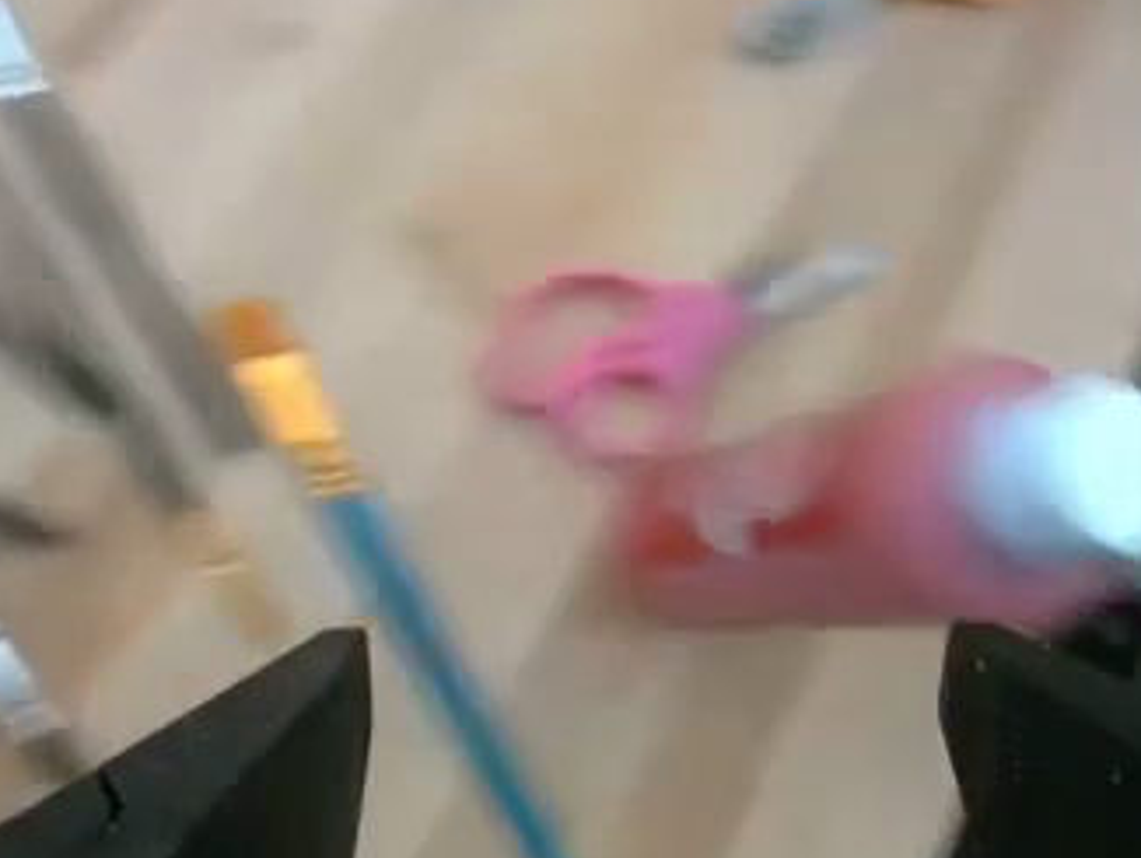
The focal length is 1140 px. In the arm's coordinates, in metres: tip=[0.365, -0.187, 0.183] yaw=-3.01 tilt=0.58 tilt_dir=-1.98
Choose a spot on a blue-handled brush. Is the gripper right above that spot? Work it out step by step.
Blue-handled brush: at (428, 656)
Going straight down, the gripper lands at: (357, 650)
Offset right in the picture ~ 0.018 m
Offset up in the picture ~ -0.002 m
Picture right, in the arm's axes = (cos(yaw), sin(yaw)) = (cos(-3.01), sin(-3.01)) = (-0.991, -0.131)
Picture up, in the arm's axes = (-sin(yaw), cos(yaw)) = (0.131, -0.991)
Move = offset right * picture right + offset up * picture up = 0.018 * (-0.991, -0.131) + (-0.002) * (0.131, -0.991) = (-0.018, 0.000) m
New position = tip + move = (0.365, -0.187) + (-0.018, 0.000) = (0.347, -0.187) m
Distance to move = sqrt((-0.018)**2 + 0.000**2) = 0.018 m
Lined up (within 0.02 m)? 0.018 < 0.02, so yes
